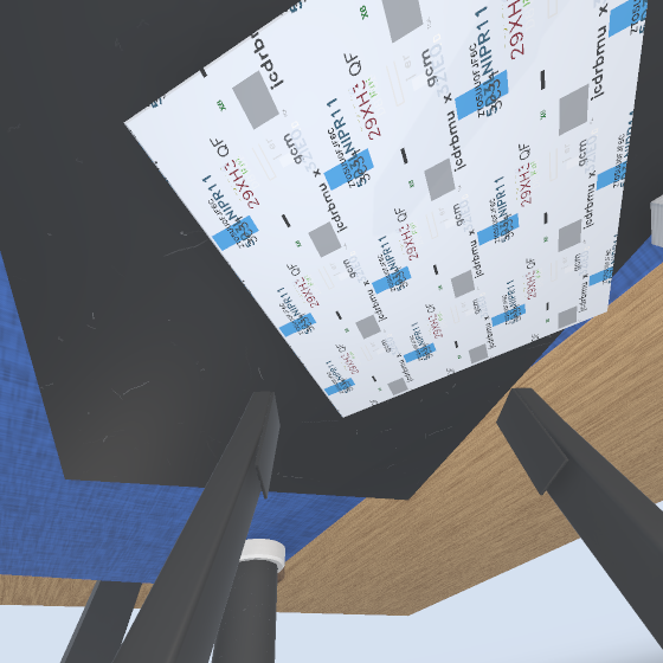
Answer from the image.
Q1. How far in front of the end effector tip, along its axis, is the box near (411, 176)?
A1. 47 millimeters

Q2. Find the left/right offset of the box near (411, 176) relative to the tips of the gripper.
A2. 8 millimeters right

Q3. Side of pixel (298, 83) with respect to the end effector: left or right?
A3. Left

Q4. Sideways distance, fingertips to pixel (444, 251)?
A4. 29 millimeters right

Q5. can u tell if pixel (2, 407) is left or right of gripper
A5. Left

Q6. How far is pixel (298, 83) from where the picture was taken?
A6. 94 millimeters

